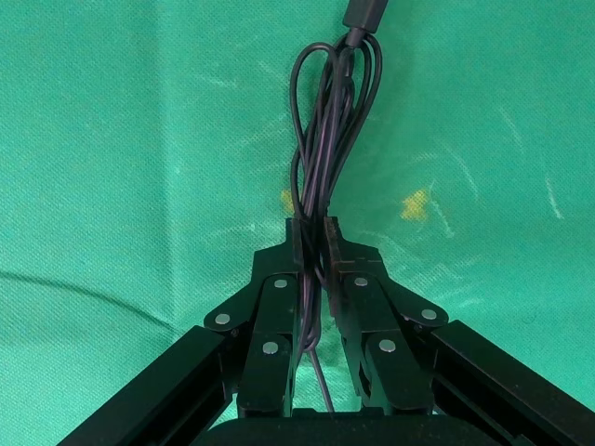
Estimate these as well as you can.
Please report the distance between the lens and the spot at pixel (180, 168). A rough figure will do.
Roughly 0.17 meters from the viewpoint.
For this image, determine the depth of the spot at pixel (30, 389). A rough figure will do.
The depth is 0.17 meters.
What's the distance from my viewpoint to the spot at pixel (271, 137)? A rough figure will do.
0.17 meters from the camera.
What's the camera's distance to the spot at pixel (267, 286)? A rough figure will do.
The camera is 0.11 meters from the spot at pixel (267, 286).
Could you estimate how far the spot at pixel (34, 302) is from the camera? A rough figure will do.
The depth is 0.16 meters.
